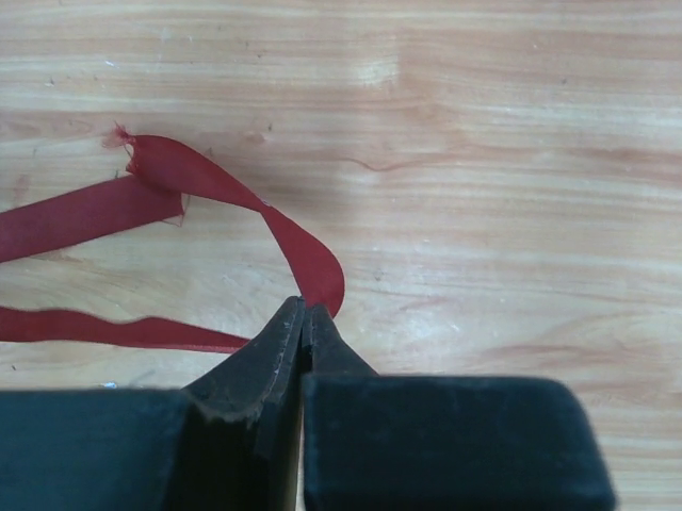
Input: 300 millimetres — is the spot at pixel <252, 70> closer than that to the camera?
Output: Yes.
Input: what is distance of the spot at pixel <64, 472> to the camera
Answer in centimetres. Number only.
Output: 3
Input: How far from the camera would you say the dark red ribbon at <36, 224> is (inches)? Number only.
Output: 9
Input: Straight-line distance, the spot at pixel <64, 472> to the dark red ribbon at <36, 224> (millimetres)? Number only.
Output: 234
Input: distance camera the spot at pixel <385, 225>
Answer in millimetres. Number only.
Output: 217
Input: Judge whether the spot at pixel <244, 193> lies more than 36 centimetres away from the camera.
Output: No.
